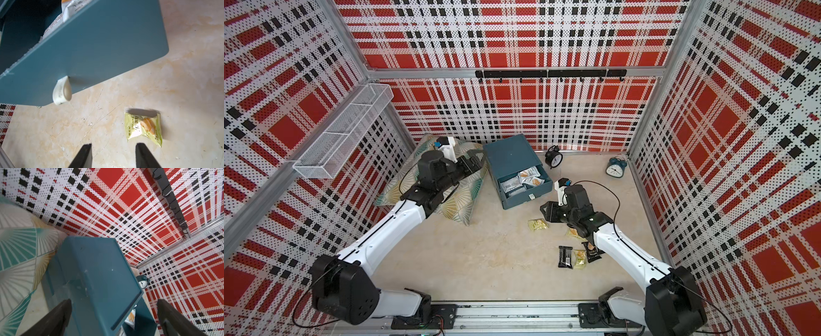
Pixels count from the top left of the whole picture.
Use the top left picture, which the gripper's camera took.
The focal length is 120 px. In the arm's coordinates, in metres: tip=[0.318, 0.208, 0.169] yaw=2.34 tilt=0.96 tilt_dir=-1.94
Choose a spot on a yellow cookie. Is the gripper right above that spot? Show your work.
Yellow cookie: at (144, 124)
Where the gripper would land: (156, 144)
Offset right in the image: about -0.009 m
Offset up in the image: about 0.031 m
Image right, in the arm's axes = (cos(yaw), sin(yaw)) = (cos(2.34), sin(2.34)) = (-0.696, 0.718)
Image up, in the arm's axes = (-sin(yaw), cos(yaw)) = (-0.718, -0.696)
Move = offset right * image right + offset up * image up = -0.009 * (-0.696, 0.718) + 0.031 * (-0.718, -0.696) = (-0.016, -0.028) m
Target = tip + move = (0.318, 0.208) + (-0.016, -0.028) = (0.302, 0.180) m
Length of the move = sqrt((-0.016)^2 + (-0.028)^2) = 0.032 m
Lined up (within 0.02 m)? 0.032 >= 0.02, so no
